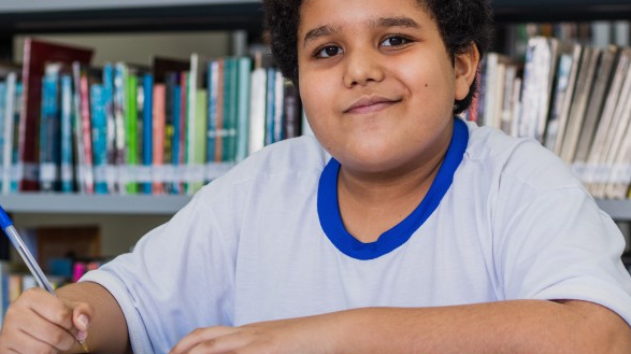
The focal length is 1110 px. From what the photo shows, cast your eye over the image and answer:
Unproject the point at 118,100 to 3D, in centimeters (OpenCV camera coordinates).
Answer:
(-39, -15, 222)

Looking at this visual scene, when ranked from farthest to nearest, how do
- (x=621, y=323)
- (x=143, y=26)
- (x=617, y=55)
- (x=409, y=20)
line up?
(x=143, y=26), (x=617, y=55), (x=409, y=20), (x=621, y=323)

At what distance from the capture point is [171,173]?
218 cm

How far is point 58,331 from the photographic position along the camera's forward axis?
44.9 inches

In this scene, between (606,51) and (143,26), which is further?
(143,26)

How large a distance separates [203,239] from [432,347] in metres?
0.52

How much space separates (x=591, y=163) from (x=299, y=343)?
1.04m

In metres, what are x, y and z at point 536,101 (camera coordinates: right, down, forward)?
(0.39, -0.13, 1.97)

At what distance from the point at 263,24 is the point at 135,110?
625 millimetres

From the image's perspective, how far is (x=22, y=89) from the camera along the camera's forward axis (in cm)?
229

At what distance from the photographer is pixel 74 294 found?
1.33 meters

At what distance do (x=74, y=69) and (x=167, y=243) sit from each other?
877mm

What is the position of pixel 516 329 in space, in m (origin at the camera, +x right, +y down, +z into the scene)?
(0.19, 0.14, 1.05)

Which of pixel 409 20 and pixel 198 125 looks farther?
pixel 198 125

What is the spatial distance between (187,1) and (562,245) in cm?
115

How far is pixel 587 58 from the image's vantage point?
76.9 inches

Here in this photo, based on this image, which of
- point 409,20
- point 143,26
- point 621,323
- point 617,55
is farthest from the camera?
point 143,26

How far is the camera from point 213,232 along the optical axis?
59.1 inches

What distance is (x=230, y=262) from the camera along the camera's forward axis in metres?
1.51

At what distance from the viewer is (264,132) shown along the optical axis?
2.13 metres

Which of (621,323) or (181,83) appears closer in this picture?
(621,323)

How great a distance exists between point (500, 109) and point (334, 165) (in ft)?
1.92

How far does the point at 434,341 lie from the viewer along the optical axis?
41.5 inches
